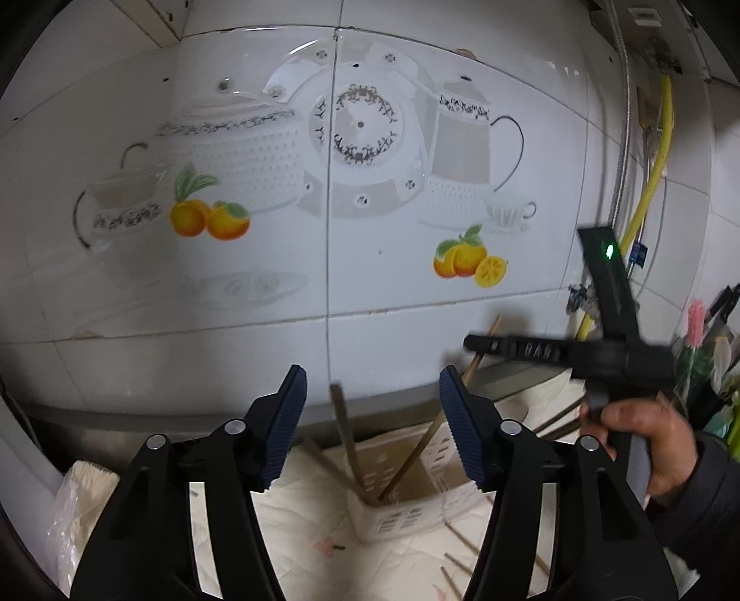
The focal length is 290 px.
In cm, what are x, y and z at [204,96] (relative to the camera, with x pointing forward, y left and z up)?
(13.9, 12.1, 14.5)

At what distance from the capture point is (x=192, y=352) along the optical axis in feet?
0.73

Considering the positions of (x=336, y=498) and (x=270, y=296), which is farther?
(x=336, y=498)

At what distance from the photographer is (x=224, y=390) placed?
9.94 inches

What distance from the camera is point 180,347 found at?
21.7 cm

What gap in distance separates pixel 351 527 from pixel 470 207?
0.37 m

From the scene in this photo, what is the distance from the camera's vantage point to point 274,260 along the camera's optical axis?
215 millimetres

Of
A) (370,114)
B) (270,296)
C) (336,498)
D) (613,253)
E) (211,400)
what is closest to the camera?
(613,253)

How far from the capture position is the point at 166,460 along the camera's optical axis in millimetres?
54

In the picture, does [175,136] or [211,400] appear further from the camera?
[211,400]

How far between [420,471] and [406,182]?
0.26 meters

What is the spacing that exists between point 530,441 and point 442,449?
0.23 meters

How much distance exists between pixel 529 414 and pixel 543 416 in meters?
0.04

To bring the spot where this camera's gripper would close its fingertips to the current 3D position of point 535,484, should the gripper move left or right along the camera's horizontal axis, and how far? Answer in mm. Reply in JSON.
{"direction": "right", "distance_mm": 43}

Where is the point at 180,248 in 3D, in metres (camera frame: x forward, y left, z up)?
(0.183, 0.150, 0.039)

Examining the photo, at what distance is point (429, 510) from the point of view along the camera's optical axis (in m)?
0.20

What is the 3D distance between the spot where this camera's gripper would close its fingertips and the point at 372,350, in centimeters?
15.7

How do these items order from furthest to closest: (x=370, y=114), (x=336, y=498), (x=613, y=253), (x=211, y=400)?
(x=336, y=498), (x=211, y=400), (x=370, y=114), (x=613, y=253)

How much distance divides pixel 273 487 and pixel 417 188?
13.99 inches

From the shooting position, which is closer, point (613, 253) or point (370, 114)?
point (613, 253)

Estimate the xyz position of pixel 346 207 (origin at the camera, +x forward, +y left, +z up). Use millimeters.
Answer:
(215, 21, 72)

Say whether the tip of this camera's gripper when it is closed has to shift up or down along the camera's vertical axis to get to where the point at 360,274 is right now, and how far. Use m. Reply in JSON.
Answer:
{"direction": "up", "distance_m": 0.056}

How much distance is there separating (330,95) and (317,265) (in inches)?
5.42

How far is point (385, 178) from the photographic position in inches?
8.40

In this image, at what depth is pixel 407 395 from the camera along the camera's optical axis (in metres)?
0.32

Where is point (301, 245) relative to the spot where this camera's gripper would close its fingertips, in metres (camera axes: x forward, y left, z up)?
(0.086, 0.056, 0.077)

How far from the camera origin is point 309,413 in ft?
0.93
